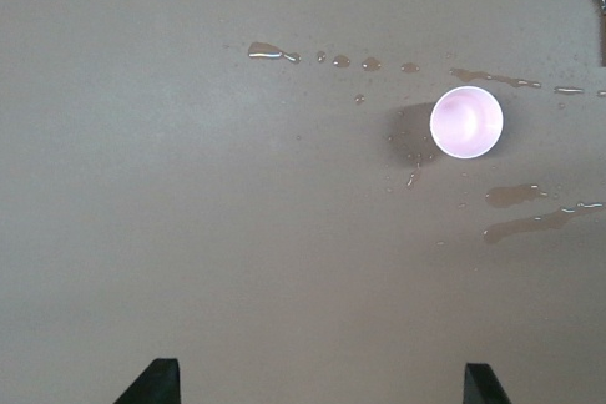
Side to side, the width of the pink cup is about 8.7 cm.
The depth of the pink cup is 57.4 cm.
